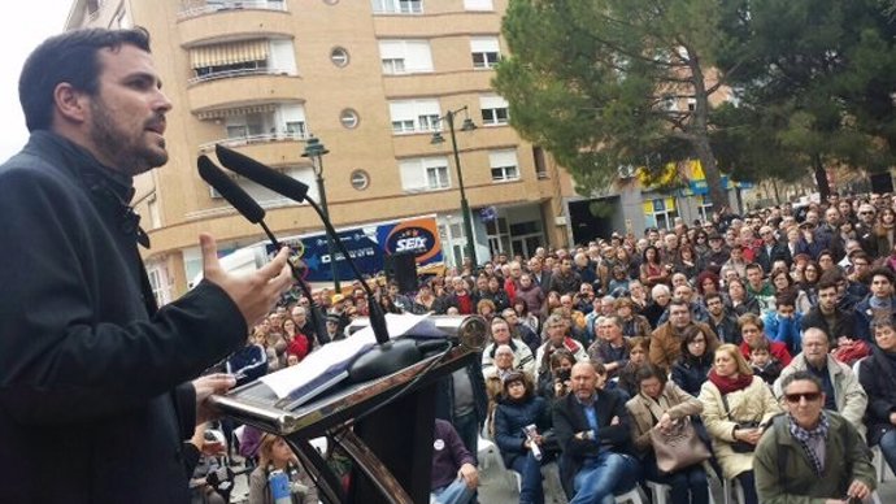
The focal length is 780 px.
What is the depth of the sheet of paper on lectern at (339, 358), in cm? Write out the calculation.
Edges: (274, 395), (432, 318)
Actual size across the view ≈ 34.9 cm
Apparent size = sqrt((432 - 274)^2 + (395 - 318)^2) = 176 px
Depth = focal length * actual size / apparent size = 780 * 34.9 / 176 = 154.7 cm
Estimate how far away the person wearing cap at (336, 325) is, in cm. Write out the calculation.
Edges: (334, 314), (334, 340)
Actual size across the view ≈ 20.6 cm
Apparent size = 340 - 314 = 26 px
Depth = focal length * actual size / apparent size = 780 * 20.6 / 26 = 618.0 cm
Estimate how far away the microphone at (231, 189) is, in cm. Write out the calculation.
Edges: (196, 160), (262, 220)
Actual size across the view ≈ 19.4 cm
Apparent size = sqrt((262 - 196)^2 + (220 - 160)^2) = 89 px
Depth = focal length * actual size / apparent size = 780 * 19.4 / 89 = 170.0 cm
